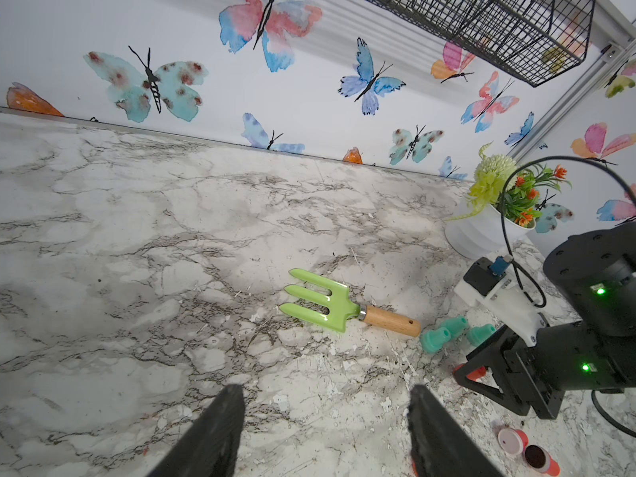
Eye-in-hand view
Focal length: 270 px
Check the photo: how much farther is the point at (451, 57) than the point at (460, 441)? Reply in plain English.
It's 0.46 m farther away.
Check the photo: how much farther is the point at (609, 58) than the point at (633, 413)? Reply in plain English.
It's 0.16 m farther away.
Check the photo: how much farther is the point at (419, 208) than the point at (270, 111)? Reply in plain English.
It's 0.11 m farther away.
Can you tell how far the point at (255, 145) is from the camera? Reply in plain English.
Around 0.53 m.
How far is the point at (451, 57) to the point at (270, 111)? Reply in plain English.
Roughly 0.37 m.
Give me the direct distance from the point at (419, 208) to the point at (460, 441). Reply in plain English.
Around 0.58 m, point to point.
